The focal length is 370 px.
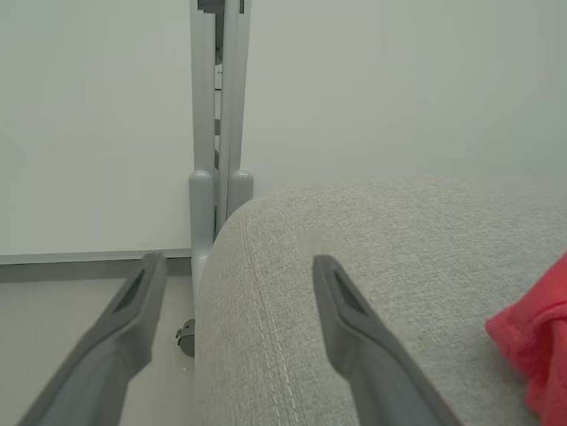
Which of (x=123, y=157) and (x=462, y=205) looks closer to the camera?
(x=462, y=205)

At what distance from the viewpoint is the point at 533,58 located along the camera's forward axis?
64.4 cm

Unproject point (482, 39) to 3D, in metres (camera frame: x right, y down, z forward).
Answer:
(0.295, -0.259, 0.608)

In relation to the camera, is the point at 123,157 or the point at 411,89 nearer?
the point at 123,157

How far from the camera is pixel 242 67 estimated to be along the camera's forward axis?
54.1 cm

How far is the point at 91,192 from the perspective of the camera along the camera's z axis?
0.570 m

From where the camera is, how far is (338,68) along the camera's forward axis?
1.888ft

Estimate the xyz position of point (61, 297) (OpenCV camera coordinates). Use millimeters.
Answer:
(-406, 154, 611)

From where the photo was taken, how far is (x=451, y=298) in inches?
7.93

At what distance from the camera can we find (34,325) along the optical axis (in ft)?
1.802

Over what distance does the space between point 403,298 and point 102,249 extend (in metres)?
0.576

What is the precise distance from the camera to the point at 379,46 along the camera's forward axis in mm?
574

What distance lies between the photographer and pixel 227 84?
548 mm

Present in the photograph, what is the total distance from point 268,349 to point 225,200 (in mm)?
454

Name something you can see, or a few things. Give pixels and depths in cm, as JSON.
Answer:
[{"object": "grey folding stand", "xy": [204, 115], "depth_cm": 56.1}]

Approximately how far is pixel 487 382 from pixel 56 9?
58.0 cm

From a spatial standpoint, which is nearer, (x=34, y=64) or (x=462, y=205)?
(x=462, y=205)

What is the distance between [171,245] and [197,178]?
14.8 cm
